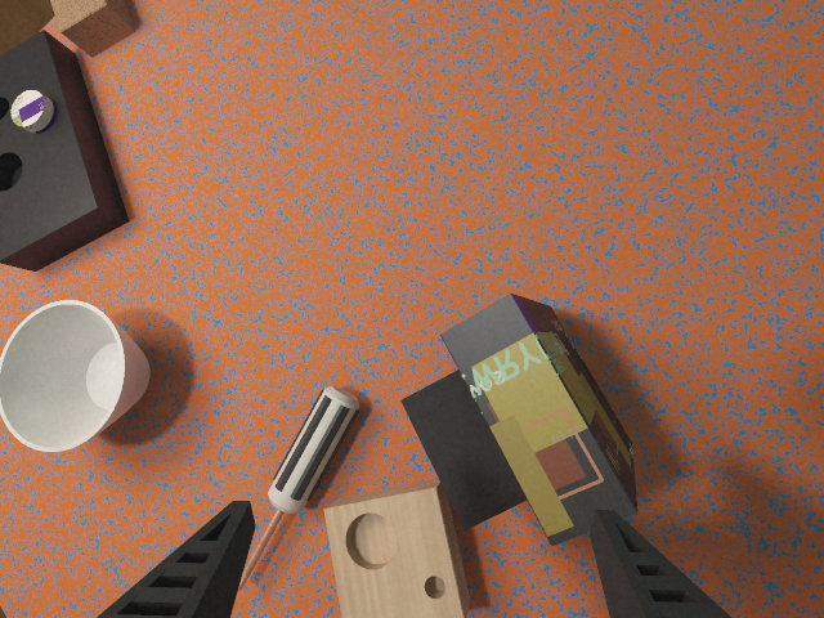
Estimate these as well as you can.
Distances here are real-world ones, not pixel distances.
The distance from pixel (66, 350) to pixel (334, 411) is 183 mm.
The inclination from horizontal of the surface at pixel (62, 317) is 68 deg.
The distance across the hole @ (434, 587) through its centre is 10 mm.
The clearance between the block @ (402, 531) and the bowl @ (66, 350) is 127 mm.
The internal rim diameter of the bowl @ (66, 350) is 80 mm.
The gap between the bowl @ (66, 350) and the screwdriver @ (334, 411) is 94 mm.
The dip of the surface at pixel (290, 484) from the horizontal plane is 7 deg.
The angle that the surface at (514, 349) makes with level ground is 14 deg.
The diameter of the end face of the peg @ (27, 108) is 26 mm.
